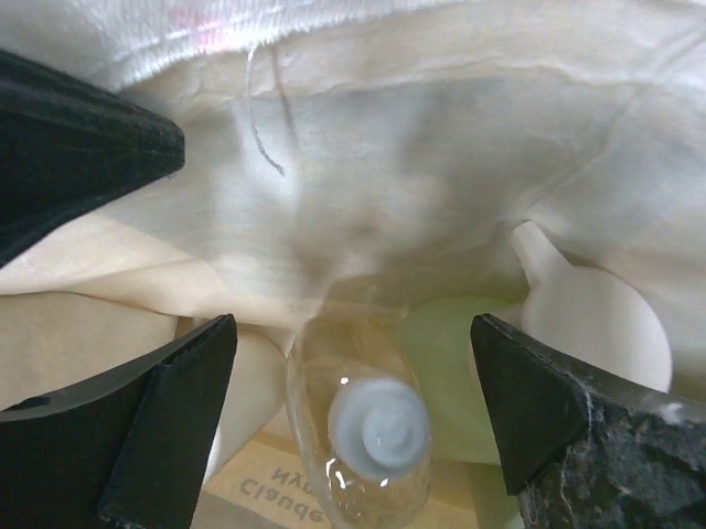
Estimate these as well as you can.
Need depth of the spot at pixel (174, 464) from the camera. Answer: 0.101 metres
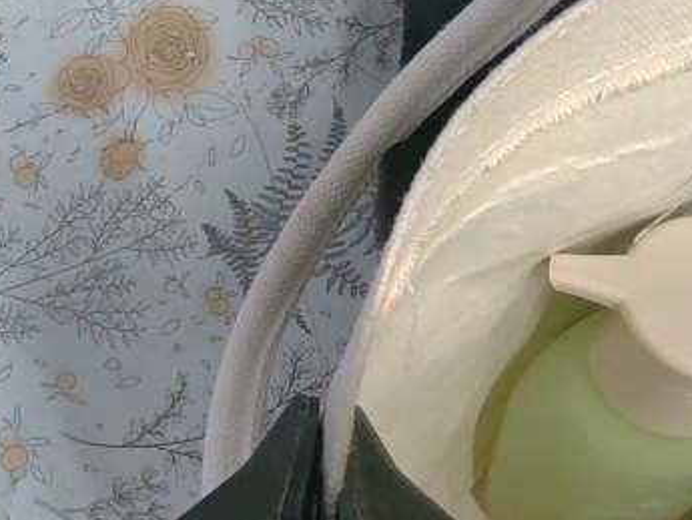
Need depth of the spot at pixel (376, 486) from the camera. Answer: 0.097 metres
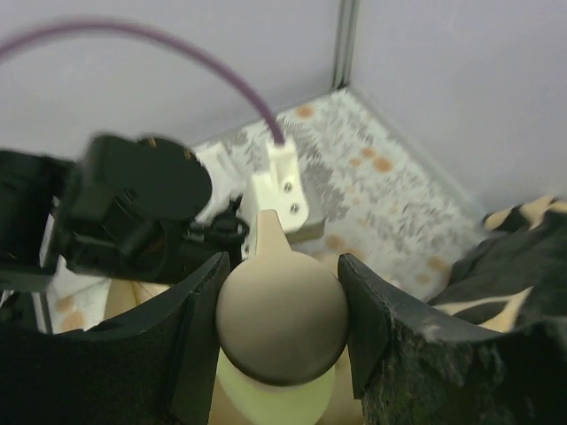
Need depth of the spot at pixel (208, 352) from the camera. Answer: 0.112 metres
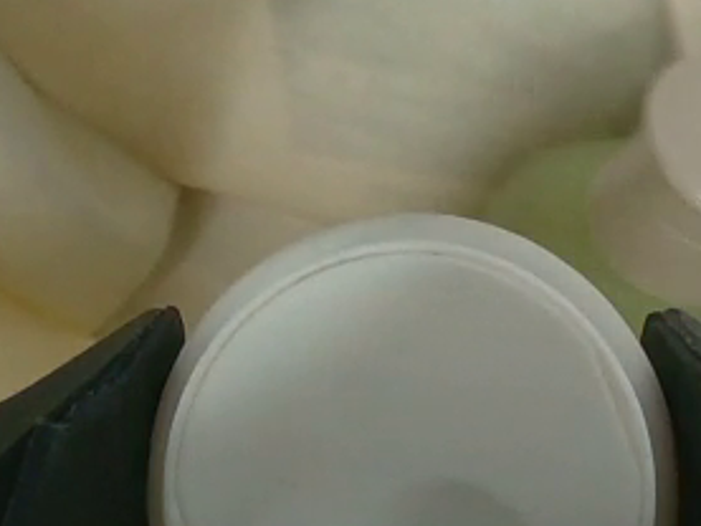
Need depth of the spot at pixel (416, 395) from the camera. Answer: 0.124 metres
